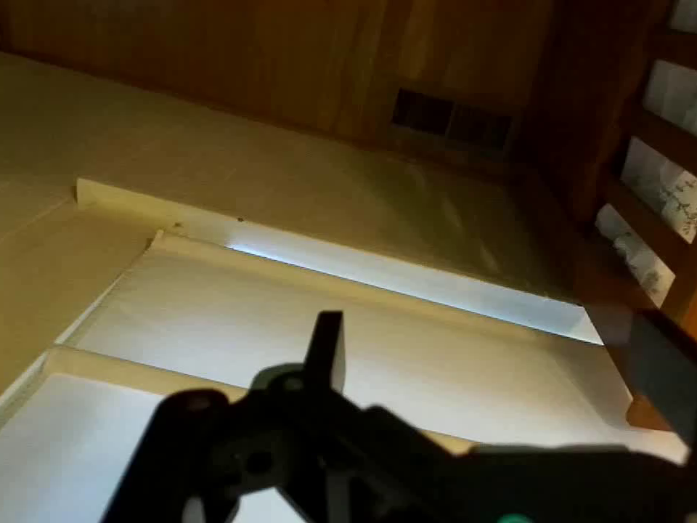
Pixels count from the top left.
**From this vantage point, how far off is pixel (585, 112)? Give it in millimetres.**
about 889 millimetres

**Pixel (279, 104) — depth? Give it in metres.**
about 1.325 metres

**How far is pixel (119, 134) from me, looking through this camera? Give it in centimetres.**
about 105.4 centimetres

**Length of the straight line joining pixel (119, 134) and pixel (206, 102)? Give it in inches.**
about 13.2 inches

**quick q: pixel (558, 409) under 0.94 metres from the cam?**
yes

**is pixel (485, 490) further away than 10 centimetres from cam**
no

